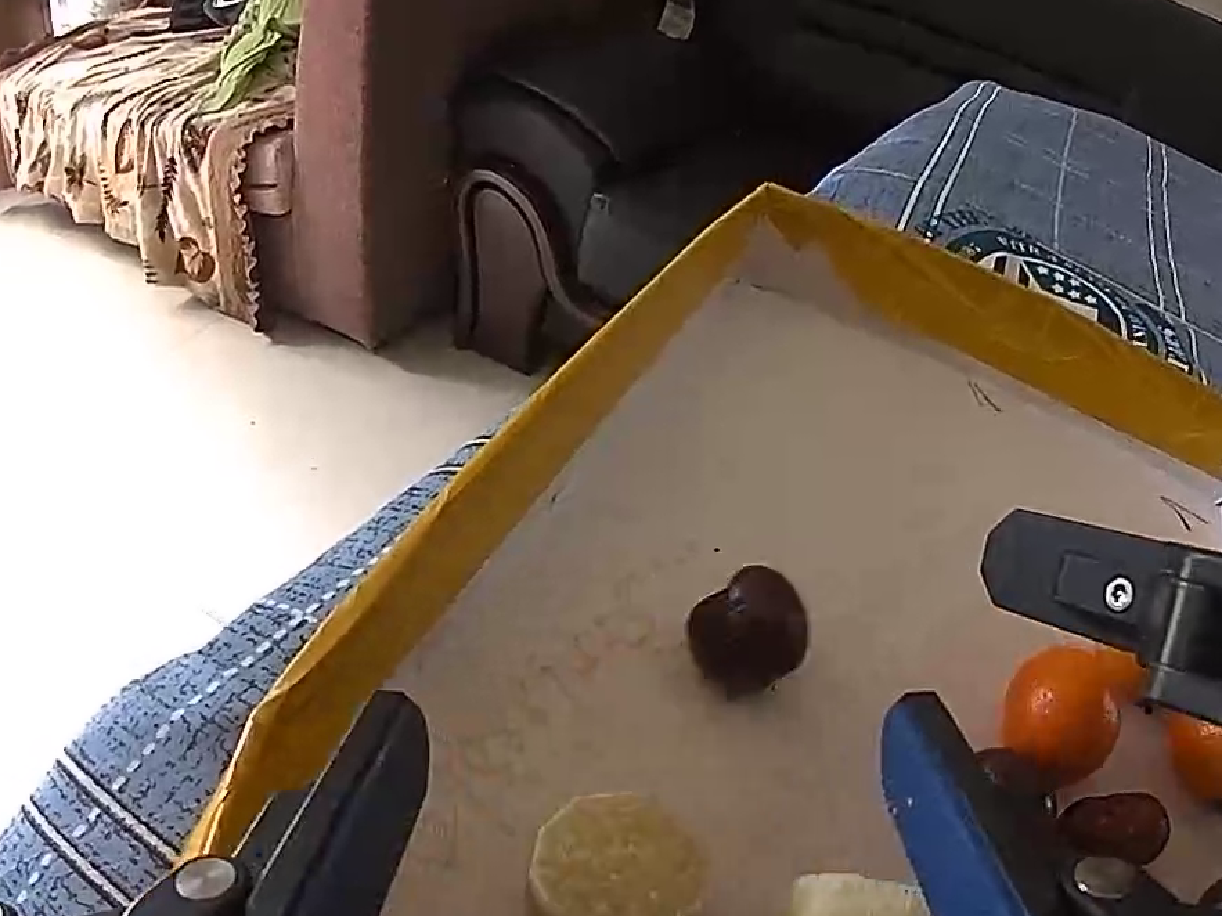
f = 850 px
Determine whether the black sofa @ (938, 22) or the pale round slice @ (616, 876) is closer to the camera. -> The pale round slice is closer.
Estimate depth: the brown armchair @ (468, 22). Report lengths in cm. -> Its depth is about 115.9 cm.
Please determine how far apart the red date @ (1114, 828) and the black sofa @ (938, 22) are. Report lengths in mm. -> Roughly 1525 mm in a straight line.
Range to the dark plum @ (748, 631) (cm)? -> Close to 18.9 cm.
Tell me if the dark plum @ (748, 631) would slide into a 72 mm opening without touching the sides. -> Yes
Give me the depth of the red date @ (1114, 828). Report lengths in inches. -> Approximately 6.6 in.
